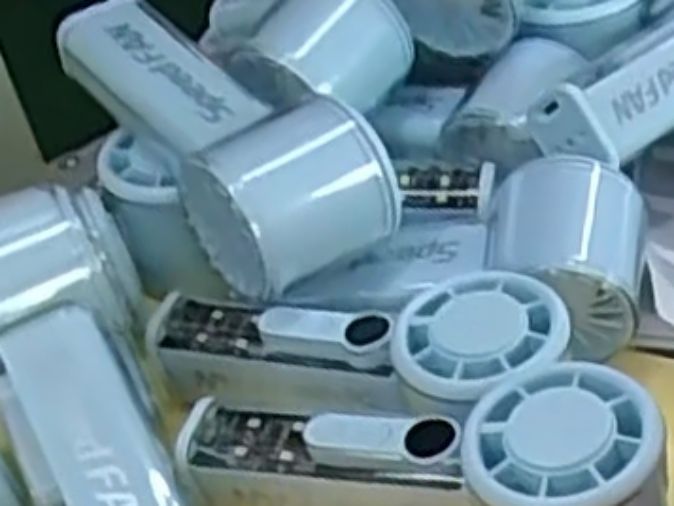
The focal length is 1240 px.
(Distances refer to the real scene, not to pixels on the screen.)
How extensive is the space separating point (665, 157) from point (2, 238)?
27.7 centimetres

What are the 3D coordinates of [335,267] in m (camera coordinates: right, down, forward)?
(0.000, 0.005, 0.454)

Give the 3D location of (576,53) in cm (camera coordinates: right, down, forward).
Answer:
(9.8, -8.2, 50.7)

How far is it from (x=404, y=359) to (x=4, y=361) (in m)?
0.125

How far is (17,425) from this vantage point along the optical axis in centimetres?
39.2

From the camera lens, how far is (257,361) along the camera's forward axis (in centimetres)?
43.3

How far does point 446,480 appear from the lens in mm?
358

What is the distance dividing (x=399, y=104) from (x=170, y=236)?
0.118 m

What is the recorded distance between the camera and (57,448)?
15.02 inches

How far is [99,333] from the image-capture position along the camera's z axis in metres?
0.409

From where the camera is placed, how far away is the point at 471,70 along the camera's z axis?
54.1cm

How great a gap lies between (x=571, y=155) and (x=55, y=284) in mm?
189

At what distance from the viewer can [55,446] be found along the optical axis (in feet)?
1.252

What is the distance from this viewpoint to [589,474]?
32.8 cm

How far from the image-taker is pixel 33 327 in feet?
1.328

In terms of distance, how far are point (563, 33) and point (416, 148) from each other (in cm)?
7.7

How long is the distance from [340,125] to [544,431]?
138mm

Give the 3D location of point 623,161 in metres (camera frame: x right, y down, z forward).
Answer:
(0.107, -0.034, 0.456)
